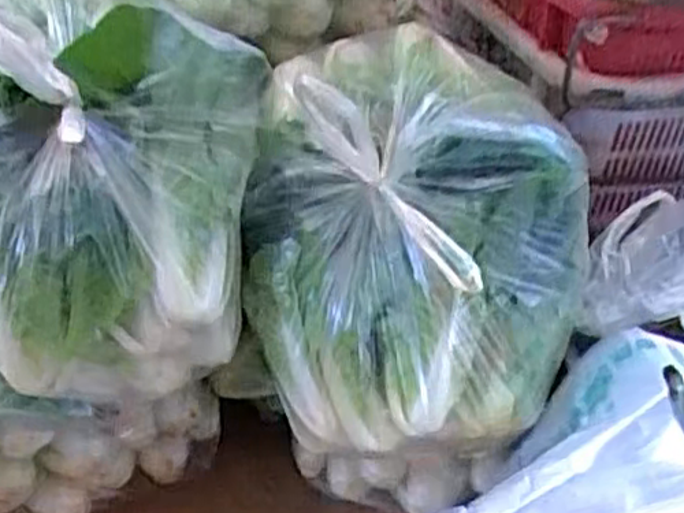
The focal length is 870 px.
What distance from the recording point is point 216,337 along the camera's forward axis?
713 mm

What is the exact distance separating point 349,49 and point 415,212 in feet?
0.807

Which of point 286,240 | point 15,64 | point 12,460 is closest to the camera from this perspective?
point 15,64

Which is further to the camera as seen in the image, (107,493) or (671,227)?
(107,493)

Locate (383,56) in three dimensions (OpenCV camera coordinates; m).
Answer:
(0.038, -0.181, 0.791)

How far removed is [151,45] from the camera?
0.643m

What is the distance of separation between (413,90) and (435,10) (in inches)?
24.33

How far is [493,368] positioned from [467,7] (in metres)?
0.724

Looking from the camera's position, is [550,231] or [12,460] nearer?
[550,231]

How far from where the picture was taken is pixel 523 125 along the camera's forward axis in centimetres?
66.7

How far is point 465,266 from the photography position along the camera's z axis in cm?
63.4

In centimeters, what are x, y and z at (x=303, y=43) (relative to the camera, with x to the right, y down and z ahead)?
(-4.3, -23.6, 96.3)

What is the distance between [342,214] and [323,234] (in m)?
0.023

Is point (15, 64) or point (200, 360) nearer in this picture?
point (15, 64)

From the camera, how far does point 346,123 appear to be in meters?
0.697

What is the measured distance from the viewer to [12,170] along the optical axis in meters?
0.650

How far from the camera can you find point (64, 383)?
2.429 ft

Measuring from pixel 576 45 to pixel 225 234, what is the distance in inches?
18.23

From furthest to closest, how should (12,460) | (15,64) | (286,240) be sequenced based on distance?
1. (12,460)
2. (286,240)
3. (15,64)

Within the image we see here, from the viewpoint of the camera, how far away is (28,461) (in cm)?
83.3

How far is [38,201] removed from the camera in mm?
655

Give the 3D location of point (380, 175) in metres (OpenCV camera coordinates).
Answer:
(0.032, -0.066, 0.719)

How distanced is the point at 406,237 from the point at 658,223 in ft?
0.856
